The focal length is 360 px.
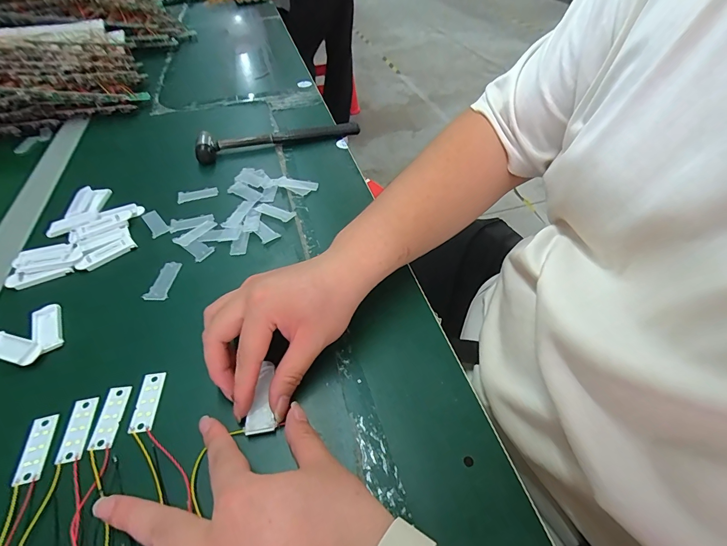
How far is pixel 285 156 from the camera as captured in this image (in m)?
0.525

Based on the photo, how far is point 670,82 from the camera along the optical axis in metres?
0.194

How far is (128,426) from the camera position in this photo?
26.5cm

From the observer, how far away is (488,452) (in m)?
0.245

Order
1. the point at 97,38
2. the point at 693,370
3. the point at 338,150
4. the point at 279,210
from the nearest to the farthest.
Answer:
the point at 693,370
the point at 279,210
the point at 338,150
the point at 97,38

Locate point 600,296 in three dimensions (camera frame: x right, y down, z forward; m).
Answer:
(0.144, 0.015, 0.221)

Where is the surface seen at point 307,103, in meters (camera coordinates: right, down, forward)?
(-0.100, -0.301, 0.647)

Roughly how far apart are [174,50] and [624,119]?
1.000 metres

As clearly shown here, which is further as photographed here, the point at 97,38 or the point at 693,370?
the point at 97,38

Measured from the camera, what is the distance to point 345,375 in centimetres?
28.8

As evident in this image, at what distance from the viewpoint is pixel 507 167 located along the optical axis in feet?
1.176

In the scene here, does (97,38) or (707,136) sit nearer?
(707,136)

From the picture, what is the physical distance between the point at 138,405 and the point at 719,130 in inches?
15.36

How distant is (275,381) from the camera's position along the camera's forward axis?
0.261m

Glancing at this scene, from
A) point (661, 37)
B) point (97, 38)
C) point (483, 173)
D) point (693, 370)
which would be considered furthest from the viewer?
point (97, 38)

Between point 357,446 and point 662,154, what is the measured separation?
0.829ft

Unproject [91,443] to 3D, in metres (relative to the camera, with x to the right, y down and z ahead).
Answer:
(-0.193, 0.121, 0.257)

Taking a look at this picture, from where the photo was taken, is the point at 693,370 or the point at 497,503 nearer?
the point at 693,370

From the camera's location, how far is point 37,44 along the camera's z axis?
2.125 ft

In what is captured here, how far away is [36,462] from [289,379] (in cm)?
17.9

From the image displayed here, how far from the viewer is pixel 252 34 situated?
98.2 centimetres

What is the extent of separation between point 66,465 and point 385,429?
0.723ft

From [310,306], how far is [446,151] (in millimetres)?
205
